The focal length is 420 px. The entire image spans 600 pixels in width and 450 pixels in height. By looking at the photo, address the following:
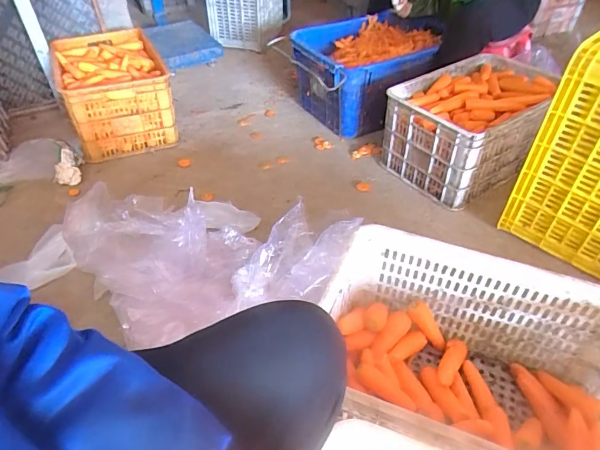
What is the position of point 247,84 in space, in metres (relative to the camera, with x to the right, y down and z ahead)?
(-0.234, -0.633, 1.883)

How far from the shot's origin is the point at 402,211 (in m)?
1.271

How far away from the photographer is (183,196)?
1.306 metres

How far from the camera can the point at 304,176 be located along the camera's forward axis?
55.05 inches

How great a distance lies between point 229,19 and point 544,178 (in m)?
1.836

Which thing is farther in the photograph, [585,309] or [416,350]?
[416,350]

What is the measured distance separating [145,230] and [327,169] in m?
0.771

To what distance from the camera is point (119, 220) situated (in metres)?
0.809

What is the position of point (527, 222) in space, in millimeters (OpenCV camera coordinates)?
(613, -7, 1128)

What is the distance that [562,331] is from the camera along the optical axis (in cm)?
79.3

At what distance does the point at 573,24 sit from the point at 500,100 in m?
1.519

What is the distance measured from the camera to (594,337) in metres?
0.775

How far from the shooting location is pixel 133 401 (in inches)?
11.93

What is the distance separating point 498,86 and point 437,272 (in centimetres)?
86.3

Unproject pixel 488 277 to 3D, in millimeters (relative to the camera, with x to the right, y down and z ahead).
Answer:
(353, 97, 782)

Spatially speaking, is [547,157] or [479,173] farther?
[479,173]

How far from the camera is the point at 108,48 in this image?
1.666m

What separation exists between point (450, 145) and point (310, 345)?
2.946 ft

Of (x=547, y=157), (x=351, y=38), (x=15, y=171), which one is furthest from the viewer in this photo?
(x=351, y=38)

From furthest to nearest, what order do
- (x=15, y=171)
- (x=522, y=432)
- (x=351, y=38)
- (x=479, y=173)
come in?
(x=351, y=38) > (x=15, y=171) > (x=479, y=173) > (x=522, y=432)

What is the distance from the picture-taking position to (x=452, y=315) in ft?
2.881

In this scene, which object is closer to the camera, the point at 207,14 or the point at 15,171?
the point at 15,171

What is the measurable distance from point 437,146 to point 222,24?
1692 mm
